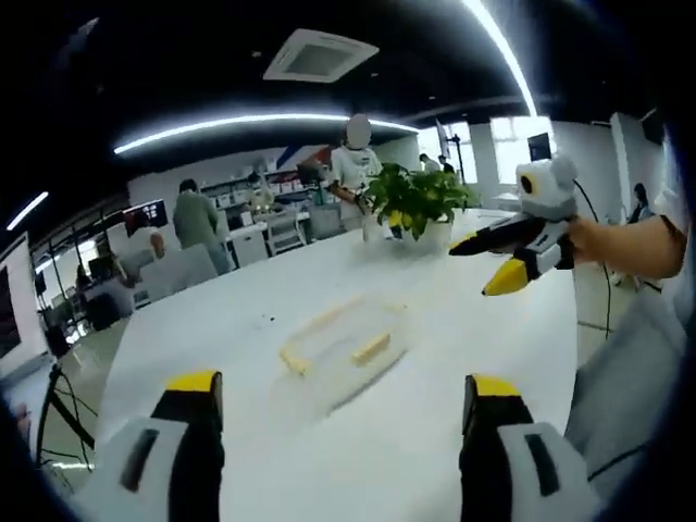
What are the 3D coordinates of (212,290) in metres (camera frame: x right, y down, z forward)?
(-0.519, 0.083, 0.796)

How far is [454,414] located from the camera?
0.707 ft

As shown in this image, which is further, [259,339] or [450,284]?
[450,284]

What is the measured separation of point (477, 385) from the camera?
85mm

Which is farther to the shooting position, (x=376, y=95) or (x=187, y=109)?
(x=376, y=95)

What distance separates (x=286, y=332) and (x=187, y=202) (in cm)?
220.7

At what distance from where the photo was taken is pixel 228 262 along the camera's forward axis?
8.285 feet

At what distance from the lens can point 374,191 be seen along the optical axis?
740mm

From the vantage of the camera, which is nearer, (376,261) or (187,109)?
(376,261)

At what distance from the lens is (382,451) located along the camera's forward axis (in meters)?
0.192

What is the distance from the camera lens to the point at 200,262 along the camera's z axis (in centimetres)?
115.8

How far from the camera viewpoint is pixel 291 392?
302 millimetres

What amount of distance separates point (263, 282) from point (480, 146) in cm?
595.4

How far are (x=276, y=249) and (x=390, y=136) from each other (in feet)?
16.743

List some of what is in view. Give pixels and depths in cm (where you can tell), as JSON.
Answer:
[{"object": "clear plastic food container", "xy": [345, 347]}, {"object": "potted green plant", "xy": [417, 203], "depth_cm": 69.8}, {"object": "white round table", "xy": [272, 435], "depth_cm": 22.7}]

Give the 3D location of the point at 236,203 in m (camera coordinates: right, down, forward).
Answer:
(-2.509, -1.532, 4.764)

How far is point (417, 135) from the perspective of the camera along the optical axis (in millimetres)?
5365

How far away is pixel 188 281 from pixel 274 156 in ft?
17.263
